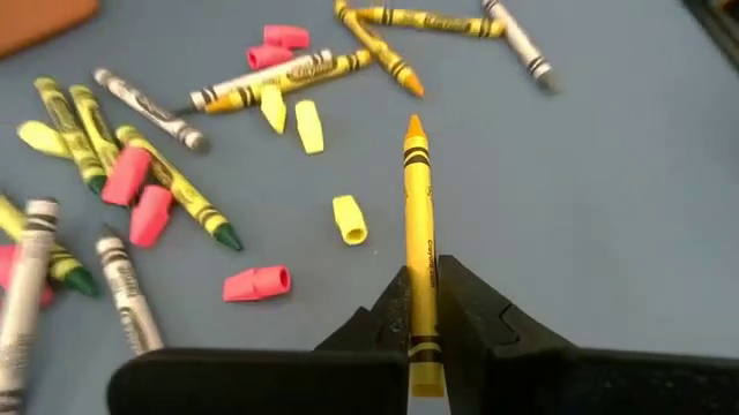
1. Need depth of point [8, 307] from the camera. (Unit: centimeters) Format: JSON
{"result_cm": 12.6}
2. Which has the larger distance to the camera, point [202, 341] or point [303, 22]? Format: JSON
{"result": "point [303, 22]"}
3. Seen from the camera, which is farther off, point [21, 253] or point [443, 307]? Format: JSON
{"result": "point [21, 253]"}
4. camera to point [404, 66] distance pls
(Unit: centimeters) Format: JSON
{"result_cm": 20.2}
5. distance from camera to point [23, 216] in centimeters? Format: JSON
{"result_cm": 15.1}
